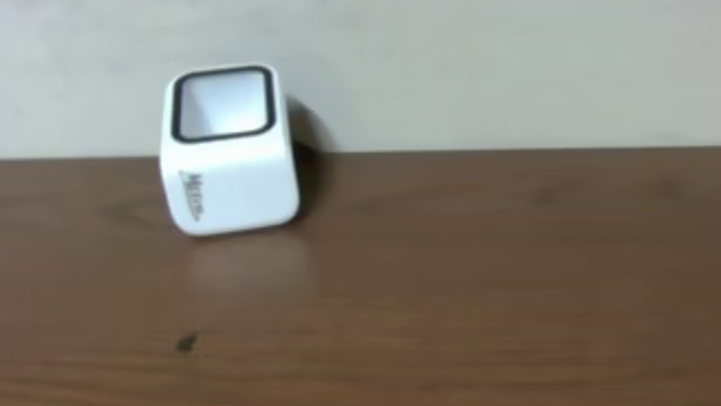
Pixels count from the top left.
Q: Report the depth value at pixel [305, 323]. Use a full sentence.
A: Pixel [305, 323] appears at a camera distance of 414 millimeters.
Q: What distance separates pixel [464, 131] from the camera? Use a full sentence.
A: From where the picture was taken, pixel [464, 131] is about 595 millimeters away.
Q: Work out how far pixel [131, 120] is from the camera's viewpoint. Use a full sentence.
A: The range from the camera to pixel [131, 120] is 668 millimeters.
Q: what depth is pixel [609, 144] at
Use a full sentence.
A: Pixel [609, 144] sits 568 millimeters from the camera.
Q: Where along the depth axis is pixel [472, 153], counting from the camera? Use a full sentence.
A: Seen from the camera, pixel [472, 153] lies at a depth of 594 millimeters.
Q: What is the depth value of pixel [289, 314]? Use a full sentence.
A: From the lens, pixel [289, 314] is about 423 millimeters away.
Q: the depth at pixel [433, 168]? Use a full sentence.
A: The camera depth at pixel [433, 168] is 577 millimeters.
